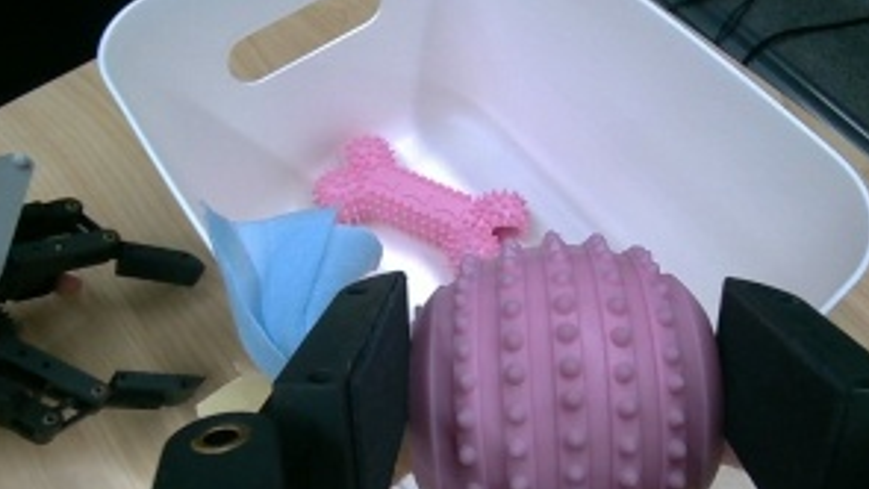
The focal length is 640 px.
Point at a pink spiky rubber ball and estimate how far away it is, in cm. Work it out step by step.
Pixel: (567, 369)
Edge pixels: (410, 402), (720, 402)
Apparent size = 720 - 410 = 310 px
Real size ≈ 4.6 cm
Distance = focal length × real size / apparent size = 640 × 4.6 / 310 = 9.5 cm
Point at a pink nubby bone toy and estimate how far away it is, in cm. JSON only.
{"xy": [372, 190], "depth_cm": 34.7}
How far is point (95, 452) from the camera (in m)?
0.319
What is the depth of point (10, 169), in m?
0.249
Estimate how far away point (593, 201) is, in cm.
35.8
